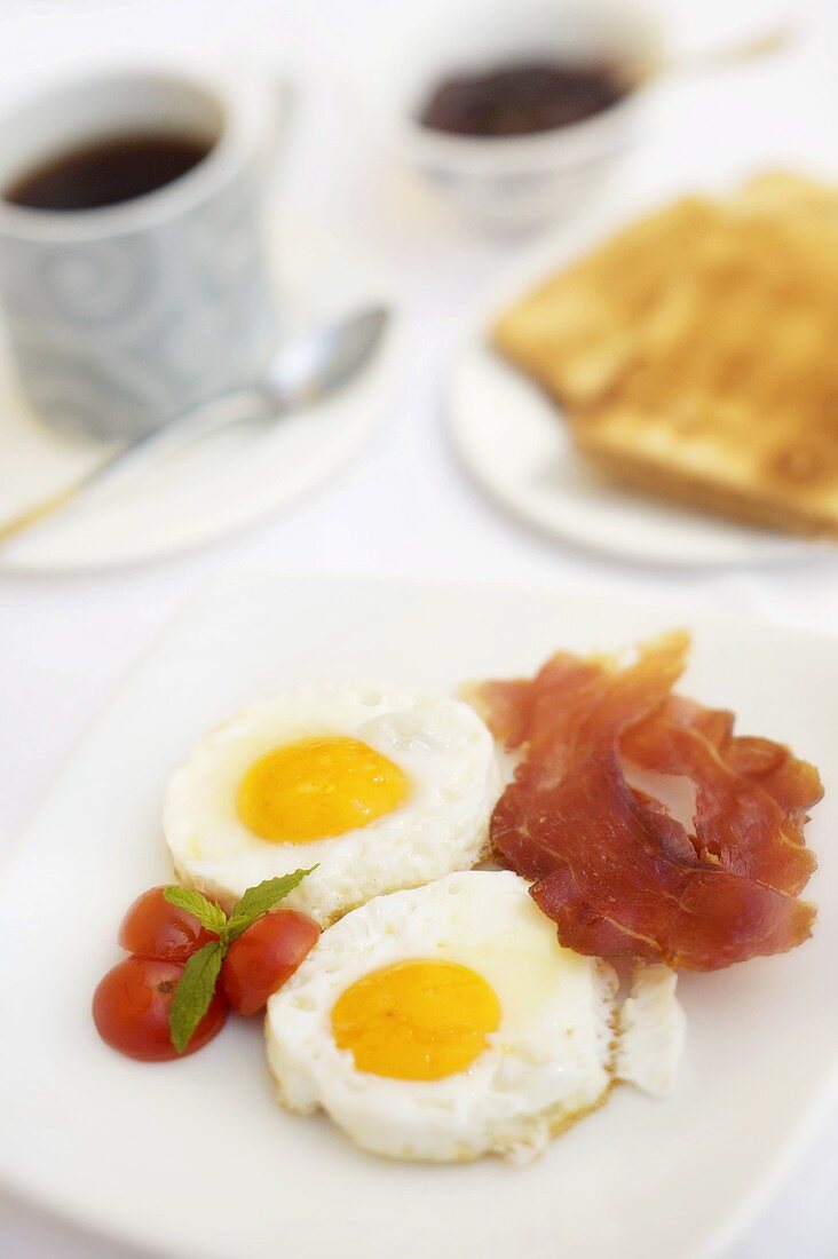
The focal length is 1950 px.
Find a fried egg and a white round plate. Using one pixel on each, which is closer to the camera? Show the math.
Fried egg: pixel (451, 1024), depth ≈ 42.9 cm
White round plate: pixel (548, 460), depth ≈ 62.7 cm
Depths: 42.9 < 62.7
Answer: fried egg
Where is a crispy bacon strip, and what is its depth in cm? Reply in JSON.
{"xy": [633, 832], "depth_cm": 45.6}
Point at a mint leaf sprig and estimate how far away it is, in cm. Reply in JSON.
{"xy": [216, 949], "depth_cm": 44.4}
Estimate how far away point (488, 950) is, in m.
0.442
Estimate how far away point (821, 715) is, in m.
0.484
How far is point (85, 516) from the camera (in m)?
0.622
